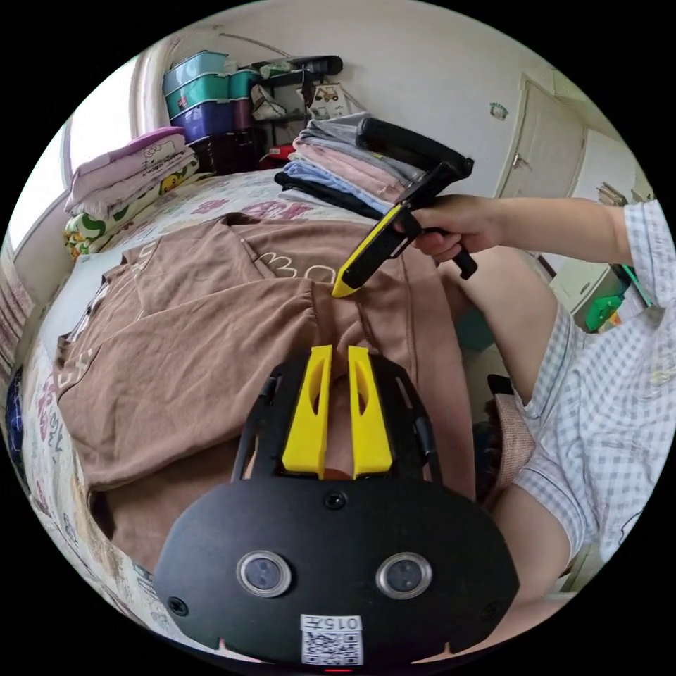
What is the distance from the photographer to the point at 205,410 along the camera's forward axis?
0.215 meters

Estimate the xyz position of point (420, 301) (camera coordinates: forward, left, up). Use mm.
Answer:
(355, -154, 84)

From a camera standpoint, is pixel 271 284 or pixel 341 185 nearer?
pixel 271 284

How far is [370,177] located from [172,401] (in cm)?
80.4

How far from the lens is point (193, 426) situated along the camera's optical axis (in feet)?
0.662

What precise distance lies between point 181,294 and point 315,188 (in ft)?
2.052

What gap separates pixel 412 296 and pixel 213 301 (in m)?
0.374

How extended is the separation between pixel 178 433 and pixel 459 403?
0.397 meters

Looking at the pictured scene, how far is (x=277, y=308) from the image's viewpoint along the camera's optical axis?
28.9cm

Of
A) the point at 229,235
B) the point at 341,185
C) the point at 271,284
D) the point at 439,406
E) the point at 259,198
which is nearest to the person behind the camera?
the point at 439,406

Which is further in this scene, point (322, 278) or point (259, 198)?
point (259, 198)

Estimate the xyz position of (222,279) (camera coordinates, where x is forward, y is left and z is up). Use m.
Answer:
(0.342, 0.233, 0.131)

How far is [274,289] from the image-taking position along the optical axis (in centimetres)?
30.5

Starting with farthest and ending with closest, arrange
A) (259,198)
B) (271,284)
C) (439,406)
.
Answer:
(259,198) → (271,284) → (439,406)

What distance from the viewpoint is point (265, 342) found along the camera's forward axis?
263mm

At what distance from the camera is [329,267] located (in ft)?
1.273

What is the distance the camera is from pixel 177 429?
0.645 feet

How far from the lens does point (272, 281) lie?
12.24 inches

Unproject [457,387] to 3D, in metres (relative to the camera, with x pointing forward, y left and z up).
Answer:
(0.266, -0.179, -0.065)

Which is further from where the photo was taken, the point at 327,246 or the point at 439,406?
the point at 327,246

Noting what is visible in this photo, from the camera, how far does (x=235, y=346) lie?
260 millimetres

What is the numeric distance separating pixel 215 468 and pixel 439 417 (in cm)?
30.4

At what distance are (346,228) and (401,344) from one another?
1.212ft
